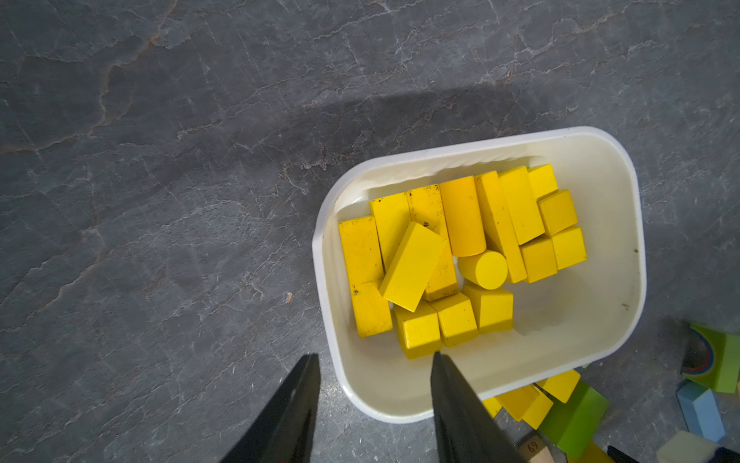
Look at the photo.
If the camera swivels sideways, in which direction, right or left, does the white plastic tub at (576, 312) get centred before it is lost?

Right.

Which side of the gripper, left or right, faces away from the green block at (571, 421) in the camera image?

Left.

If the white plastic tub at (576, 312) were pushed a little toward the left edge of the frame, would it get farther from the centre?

No.

